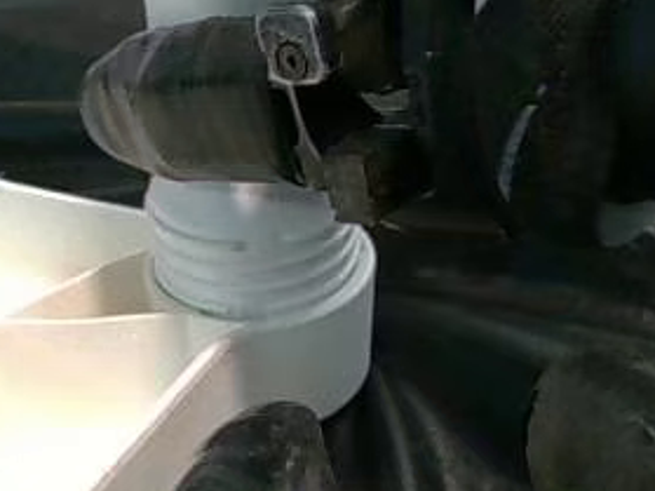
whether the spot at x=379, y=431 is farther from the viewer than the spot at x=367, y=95 Yes
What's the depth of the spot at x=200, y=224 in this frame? Around 7.4 inches.
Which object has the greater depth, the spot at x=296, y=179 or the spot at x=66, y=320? The spot at x=66, y=320, it's more distant.
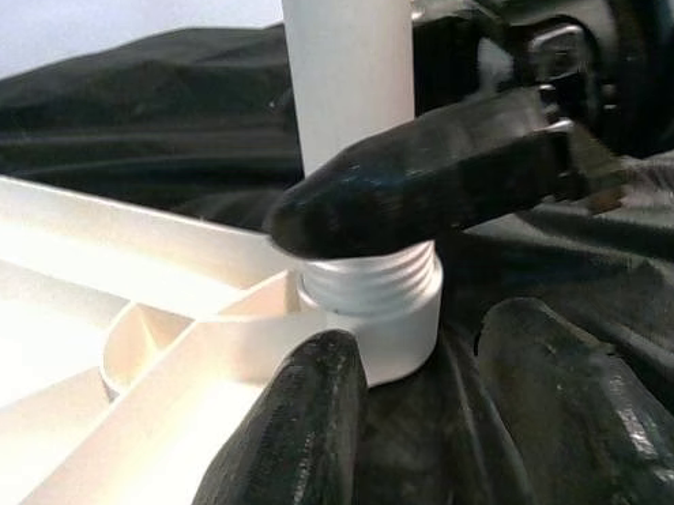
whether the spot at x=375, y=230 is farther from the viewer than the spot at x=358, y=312 No
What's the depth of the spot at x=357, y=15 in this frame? Around 5.3 inches.
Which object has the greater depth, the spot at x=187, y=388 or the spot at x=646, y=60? The spot at x=187, y=388, it's more distant.
